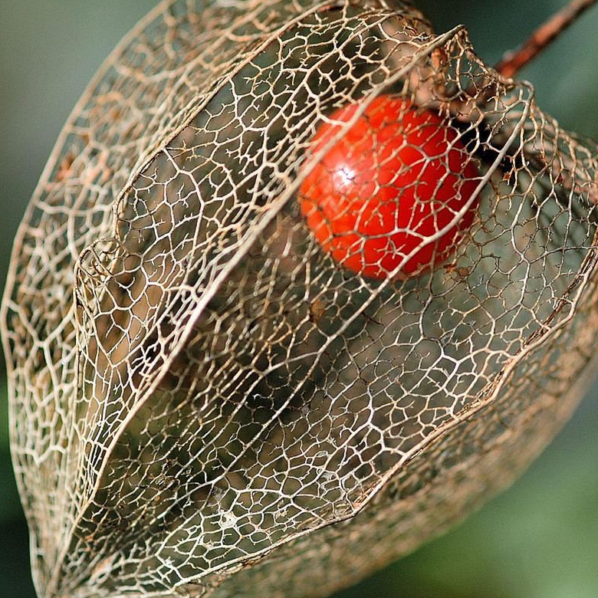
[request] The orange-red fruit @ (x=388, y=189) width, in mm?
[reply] Something like 12 mm.
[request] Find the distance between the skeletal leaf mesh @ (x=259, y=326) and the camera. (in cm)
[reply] About 7 cm.
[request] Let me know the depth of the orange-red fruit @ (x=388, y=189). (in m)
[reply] Estimated at 0.07 m.
